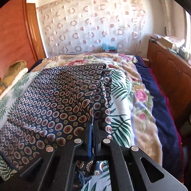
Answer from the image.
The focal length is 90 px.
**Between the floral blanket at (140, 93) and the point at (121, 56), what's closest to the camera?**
floral blanket at (140, 93)

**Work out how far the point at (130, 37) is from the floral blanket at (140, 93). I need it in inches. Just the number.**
59.3

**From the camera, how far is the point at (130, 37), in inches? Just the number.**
57.7

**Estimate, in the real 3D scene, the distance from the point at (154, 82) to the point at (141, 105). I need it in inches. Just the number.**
12.9

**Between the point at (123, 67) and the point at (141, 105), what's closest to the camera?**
point at (141, 105)

